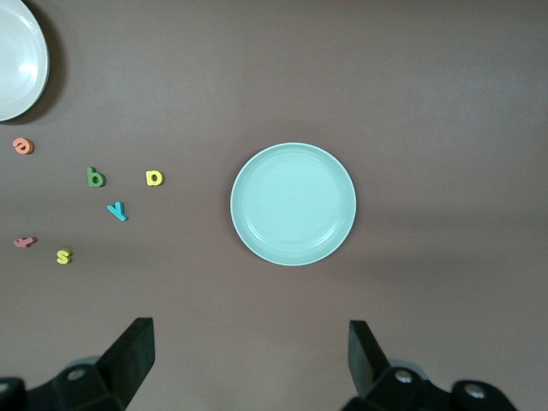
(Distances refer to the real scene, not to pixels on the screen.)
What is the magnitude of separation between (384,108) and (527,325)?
18.16 inches

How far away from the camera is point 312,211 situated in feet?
1.787

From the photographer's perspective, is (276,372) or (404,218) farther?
(276,372)

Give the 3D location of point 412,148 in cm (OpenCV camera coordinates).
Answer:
(21.7, -9.3, 52.7)

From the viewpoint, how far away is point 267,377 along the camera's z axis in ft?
2.016

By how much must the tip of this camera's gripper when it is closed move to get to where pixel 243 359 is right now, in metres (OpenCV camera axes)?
(-0.049, 0.221, 0.444)

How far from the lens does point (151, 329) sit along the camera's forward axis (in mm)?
147

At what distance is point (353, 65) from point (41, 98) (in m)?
0.494

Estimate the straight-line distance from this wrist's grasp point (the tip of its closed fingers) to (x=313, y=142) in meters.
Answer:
0.405

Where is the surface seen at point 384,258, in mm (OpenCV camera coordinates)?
(185, 87, 563)

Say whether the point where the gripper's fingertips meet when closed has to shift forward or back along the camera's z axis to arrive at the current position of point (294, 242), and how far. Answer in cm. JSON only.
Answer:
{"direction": "forward", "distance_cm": 39.2}

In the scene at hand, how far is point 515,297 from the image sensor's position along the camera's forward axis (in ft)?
1.876

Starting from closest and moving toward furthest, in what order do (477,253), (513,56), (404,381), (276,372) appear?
(404,381) → (513,56) → (477,253) → (276,372)

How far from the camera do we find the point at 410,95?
0.511 metres

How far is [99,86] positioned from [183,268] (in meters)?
0.325

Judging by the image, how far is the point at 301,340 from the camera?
598 mm

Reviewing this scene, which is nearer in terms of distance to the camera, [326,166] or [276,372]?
[326,166]

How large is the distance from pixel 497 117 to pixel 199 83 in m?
0.469

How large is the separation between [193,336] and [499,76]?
0.666 m

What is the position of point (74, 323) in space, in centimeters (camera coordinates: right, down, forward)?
(-37.0, 21.4, 60.3)

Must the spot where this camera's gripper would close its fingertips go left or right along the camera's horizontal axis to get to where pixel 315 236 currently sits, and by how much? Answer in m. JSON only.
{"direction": "right", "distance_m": 0.076}

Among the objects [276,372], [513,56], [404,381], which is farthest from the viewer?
[276,372]

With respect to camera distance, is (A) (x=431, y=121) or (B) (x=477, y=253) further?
(B) (x=477, y=253)

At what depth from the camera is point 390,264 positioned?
56.5cm

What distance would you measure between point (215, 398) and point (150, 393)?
0.125m

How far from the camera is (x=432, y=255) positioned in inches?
22.07

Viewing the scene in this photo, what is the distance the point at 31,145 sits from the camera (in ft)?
1.753
